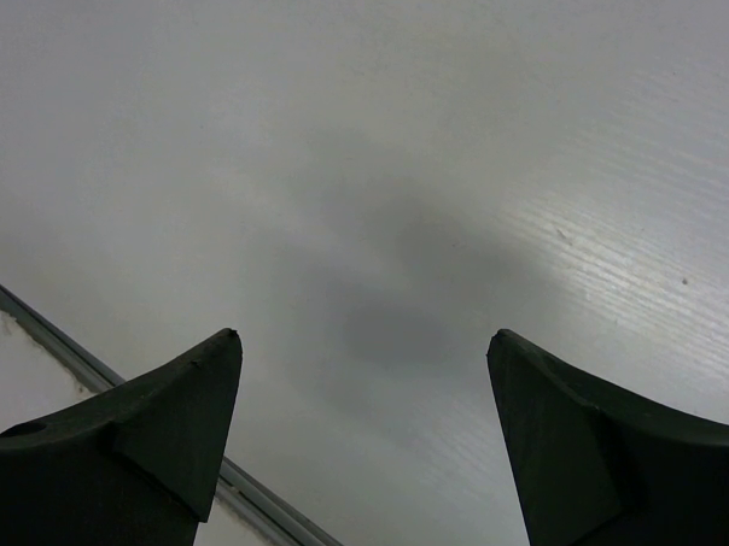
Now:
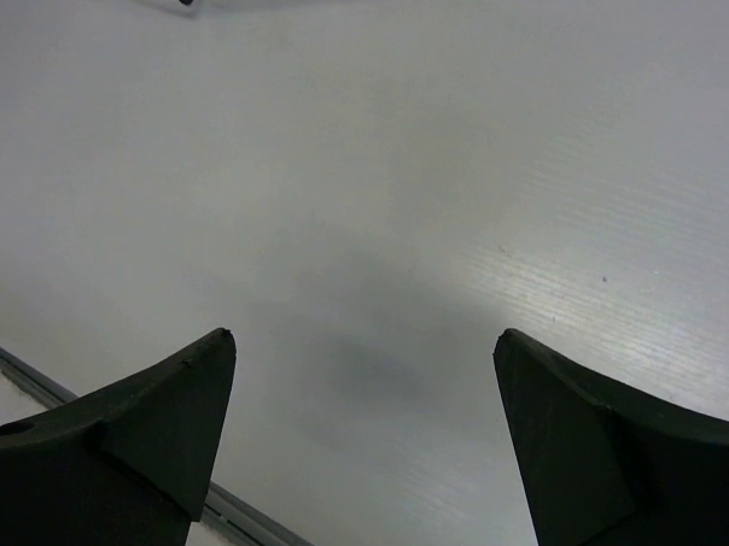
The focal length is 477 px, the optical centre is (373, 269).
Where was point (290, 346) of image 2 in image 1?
[308, 321]
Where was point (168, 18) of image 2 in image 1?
out of view
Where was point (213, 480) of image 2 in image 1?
[224, 451]
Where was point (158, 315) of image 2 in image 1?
[170, 275]
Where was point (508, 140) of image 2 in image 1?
[579, 96]
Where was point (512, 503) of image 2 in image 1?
hidden
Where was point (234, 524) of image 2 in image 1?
[245, 497]
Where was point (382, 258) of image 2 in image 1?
[415, 230]
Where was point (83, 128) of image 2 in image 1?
[89, 60]
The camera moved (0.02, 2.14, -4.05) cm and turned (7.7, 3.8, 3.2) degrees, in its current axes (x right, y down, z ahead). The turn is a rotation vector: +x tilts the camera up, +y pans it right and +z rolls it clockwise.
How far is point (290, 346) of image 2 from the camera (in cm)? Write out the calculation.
Match in image 1: (308, 321)
Lens distortion: small
Corrected for the turn = (308, 321) rotated by (-7.7, -3.8, -3.2) degrees = (278, 393)
Disparity in y = 393 − 346 = 47 px
Pixels from centre = 393 − 269 = 124 px
Depth = (focal length × move down − pixels from centre × move ahead) ÷ disparity = (477 × 2.14 − 124 × (-4.05)) ÷ 47 = (1020.78 − (-502.2)) ÷ 47 = 1522.98 ÷ 47 = 32.4 cm
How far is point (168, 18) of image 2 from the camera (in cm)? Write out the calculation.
Match in image 1: out of view, so can't triangulate
Depth ≈ 38.0 cm
